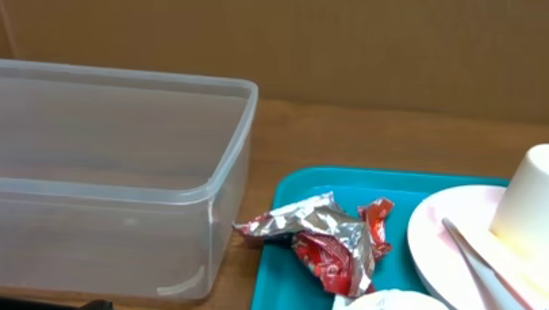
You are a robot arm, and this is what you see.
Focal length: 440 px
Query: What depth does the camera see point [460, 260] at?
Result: Approximately 325 millimetres.
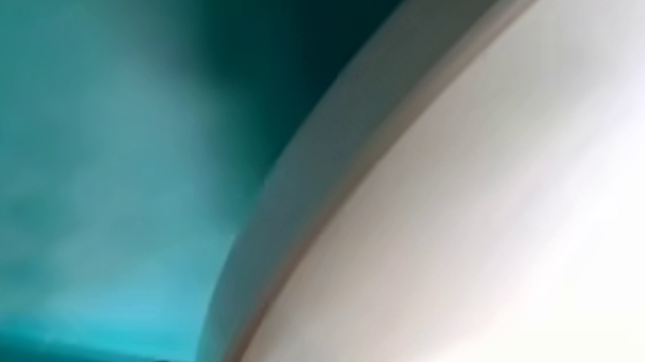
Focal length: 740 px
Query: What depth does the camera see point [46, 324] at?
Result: Approximately 149 millimetres.
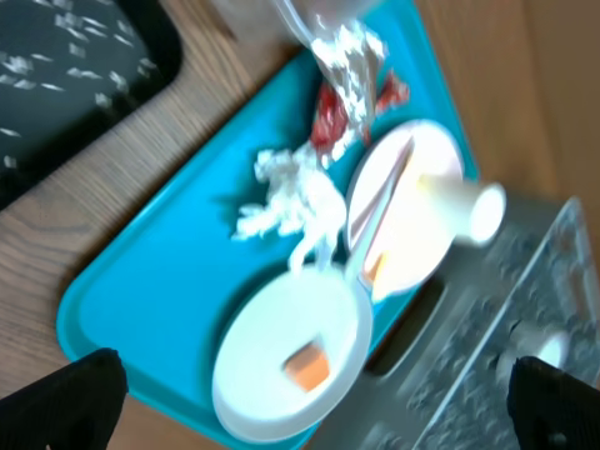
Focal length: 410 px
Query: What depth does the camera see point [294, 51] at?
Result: Approximately 335 millimetres.
